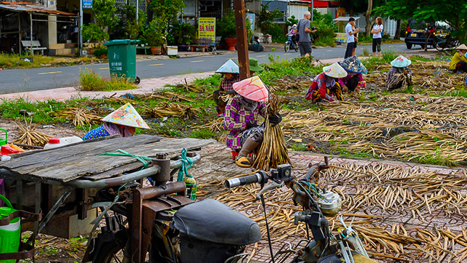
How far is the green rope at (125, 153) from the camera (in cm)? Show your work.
Opposite edges: (103, 152), (148, 165)
Actual size: about 24.8 cm
Size in the image = sqrt((148 - 103)^2 + (165 - 152)^2) = 47 px
Focal length: about 650 px
Distance from the camera = focal length * actual size / size in the image = 650 * 24.8 / 47 = 343.0 cm
